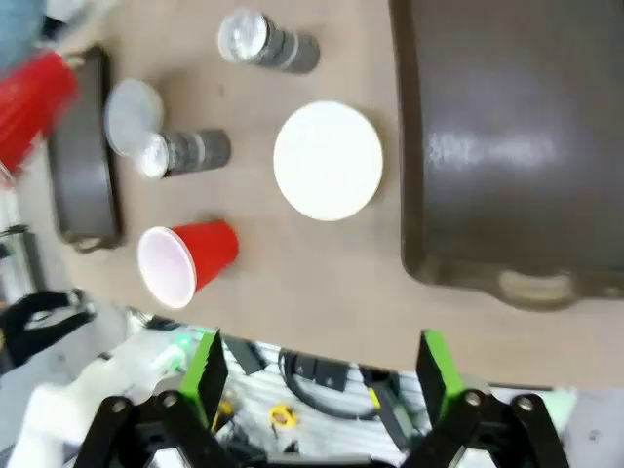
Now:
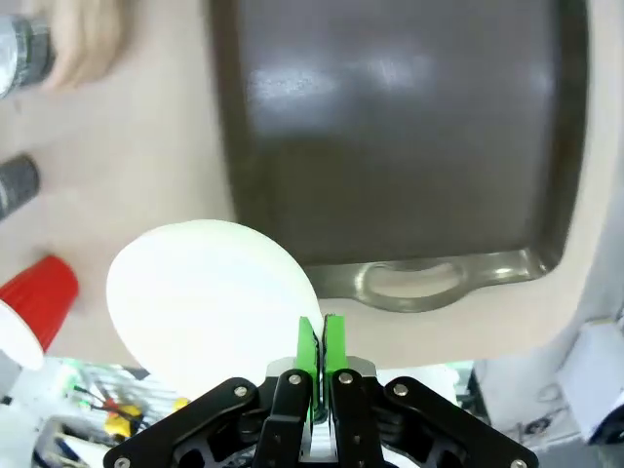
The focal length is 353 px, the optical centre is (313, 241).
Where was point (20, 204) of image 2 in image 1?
[211, 167]
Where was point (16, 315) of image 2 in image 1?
[184, 248]
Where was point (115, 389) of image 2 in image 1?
hidden
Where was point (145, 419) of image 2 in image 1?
[235, 419]
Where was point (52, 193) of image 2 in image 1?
[241, 168]
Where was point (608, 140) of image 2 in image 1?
out of view
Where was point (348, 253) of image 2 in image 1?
[485, 255]
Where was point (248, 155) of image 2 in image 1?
[419, 158]
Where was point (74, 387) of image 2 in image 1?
[176, 368]
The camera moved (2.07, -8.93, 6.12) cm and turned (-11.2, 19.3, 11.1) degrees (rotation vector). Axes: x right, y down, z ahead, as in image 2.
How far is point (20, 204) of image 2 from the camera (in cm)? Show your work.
In image 1: (211, 167)
Lens distortion: too large to triangulate
Depth ≈ 26.6 cm
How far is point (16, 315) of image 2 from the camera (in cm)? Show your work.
In image 1: (184, 248)
Lens distortion: too large to triangulate
Depth ≈ 24.2 cm
